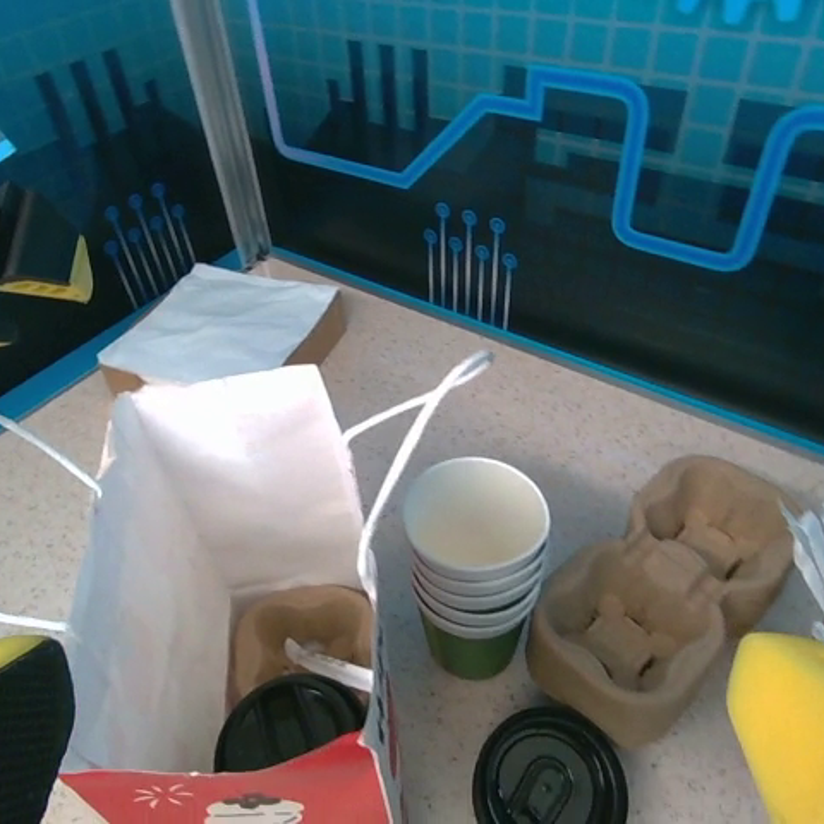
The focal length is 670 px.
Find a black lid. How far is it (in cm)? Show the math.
Position in the image: (551, 773)
Edge pixels: (476, 763), (620, 763)
Size in the image = 620 − 476 = 144 px
Real size ≈ 8.7 cm
Distance = focal length × real size ÷ size in the image = 670 × 8.7 ÷ 144 = 40.5 cm
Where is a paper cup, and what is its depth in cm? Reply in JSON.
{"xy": [476, 534], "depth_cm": 41.8}
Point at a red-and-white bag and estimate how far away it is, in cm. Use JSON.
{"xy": [220, 500], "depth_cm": 43.7}
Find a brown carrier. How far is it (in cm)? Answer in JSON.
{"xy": [658, 584], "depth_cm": 44.3}
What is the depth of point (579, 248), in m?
0.701
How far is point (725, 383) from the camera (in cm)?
68.7
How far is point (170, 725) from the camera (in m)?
0.368
